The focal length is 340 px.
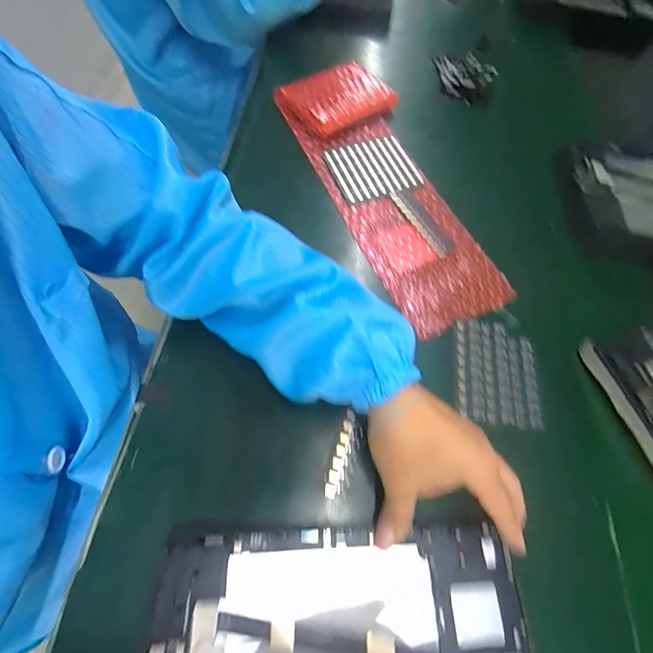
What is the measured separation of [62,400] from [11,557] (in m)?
0.109

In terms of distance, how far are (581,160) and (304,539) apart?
0.506m

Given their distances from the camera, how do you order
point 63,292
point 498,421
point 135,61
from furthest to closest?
1. point 135,61
2. point 498,421
3. point 63,292

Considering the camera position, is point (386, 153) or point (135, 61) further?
point (135, 61)

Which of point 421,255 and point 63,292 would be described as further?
point 421,255

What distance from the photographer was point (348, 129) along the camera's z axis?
1.404 ft

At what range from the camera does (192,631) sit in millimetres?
211

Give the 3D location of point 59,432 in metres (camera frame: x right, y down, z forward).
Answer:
(-0.218, 0.087, 0.275)

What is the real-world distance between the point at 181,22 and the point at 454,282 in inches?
21.84

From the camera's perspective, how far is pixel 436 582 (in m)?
0.229

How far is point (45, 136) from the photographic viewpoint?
186mm

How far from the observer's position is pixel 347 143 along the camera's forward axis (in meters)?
0.416

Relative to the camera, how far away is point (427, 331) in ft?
1.035

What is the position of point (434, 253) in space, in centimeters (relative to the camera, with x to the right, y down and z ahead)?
(11.4, -7.7, 35.6)

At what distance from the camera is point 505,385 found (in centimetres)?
30.1

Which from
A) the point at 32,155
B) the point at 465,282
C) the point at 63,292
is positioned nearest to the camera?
the point at 32,155

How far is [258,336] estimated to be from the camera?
0.794ft

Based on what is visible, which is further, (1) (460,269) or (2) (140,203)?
(1) (460,269)

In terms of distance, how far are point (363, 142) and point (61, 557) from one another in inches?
21.14

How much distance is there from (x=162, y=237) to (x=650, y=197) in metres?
0.544

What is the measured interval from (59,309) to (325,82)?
414 millimetres

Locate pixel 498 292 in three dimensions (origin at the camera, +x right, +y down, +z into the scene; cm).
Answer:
(17.4, -3.4, 34.2)

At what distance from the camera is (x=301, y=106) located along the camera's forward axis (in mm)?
418
